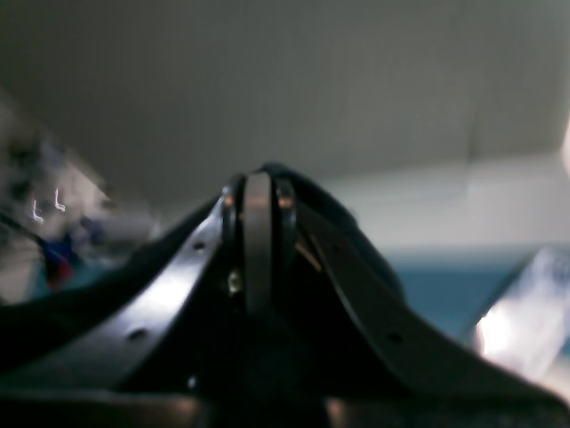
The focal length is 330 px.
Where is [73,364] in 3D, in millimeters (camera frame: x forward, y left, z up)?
(49, 33, -24)

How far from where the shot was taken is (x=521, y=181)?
0.441 meters

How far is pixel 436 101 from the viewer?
42.5 centimetres

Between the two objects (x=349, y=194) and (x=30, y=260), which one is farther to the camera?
(x=30, y=260)

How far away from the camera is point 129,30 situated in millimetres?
393

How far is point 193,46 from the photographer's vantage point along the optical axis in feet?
1.313

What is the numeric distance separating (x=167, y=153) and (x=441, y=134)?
413 mm

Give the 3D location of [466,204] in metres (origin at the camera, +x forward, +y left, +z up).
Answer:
(0.445, -0.241, 0.012)

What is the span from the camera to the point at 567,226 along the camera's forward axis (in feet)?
1.273

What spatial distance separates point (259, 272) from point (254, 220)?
15mm

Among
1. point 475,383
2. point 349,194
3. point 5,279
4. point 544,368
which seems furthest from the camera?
point 5,279

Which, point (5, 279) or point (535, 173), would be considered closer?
point (535, 173)

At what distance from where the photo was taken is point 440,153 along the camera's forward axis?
1.579 ft

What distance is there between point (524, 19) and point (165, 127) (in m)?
0.462

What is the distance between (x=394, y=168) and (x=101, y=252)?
0.583m

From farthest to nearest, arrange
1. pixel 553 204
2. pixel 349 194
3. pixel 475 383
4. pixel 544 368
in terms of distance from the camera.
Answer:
1. pixel 349 194
2. pixel 553 204
3. pixel 544 368
4. pixel 475 383

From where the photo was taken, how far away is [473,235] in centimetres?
41.7

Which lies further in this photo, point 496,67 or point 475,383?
point 496,67

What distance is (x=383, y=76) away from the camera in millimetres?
407

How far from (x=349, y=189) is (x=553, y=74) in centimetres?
27.6

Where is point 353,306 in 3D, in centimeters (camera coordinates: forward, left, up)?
(6.4, -1.3, -1.8)

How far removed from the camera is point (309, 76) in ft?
1.364

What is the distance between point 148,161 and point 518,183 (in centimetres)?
55.1
